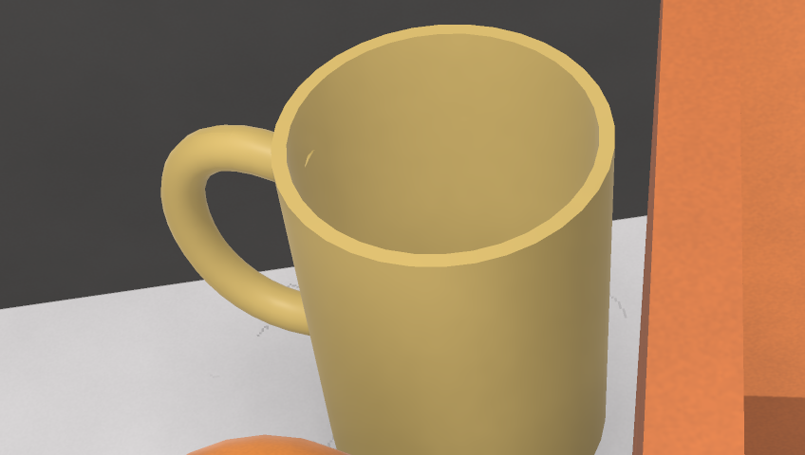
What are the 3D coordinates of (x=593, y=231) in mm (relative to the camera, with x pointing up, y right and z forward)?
(-1, 36, 262)

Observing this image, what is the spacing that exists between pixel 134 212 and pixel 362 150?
0.187 m

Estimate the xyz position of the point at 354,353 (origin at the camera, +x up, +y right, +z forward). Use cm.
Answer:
(-2.5, -1.0, 27.6)

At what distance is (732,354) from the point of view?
13.2 centimetres

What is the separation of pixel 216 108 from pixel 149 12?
0.141ft

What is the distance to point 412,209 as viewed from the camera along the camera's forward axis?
326mm

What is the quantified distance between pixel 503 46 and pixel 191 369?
12.2 centimetres

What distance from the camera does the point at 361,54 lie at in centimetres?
28.6

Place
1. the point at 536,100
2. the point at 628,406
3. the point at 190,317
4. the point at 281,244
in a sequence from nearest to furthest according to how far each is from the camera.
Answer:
1. the point at 536,100
2. the point at 628,406
3. the point at 190,317
4. the point at 281,244

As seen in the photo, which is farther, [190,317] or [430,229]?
[190,317]

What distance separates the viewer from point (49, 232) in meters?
0.474

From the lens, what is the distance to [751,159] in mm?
215

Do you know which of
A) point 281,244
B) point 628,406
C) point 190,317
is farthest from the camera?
point 281,244

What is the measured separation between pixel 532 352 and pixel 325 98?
0.221 feet

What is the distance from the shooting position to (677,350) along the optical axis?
13.3 cm

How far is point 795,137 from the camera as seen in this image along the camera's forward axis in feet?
0.691

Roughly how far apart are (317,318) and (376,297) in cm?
2.8

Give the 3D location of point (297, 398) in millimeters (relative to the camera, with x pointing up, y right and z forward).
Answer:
(-42, -26, 342)

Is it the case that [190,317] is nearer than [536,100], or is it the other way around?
[536,100]

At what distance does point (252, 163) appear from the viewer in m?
0.288

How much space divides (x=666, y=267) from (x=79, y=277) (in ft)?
1.246

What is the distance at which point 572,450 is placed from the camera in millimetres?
308

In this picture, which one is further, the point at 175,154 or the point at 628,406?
the point at 628,406
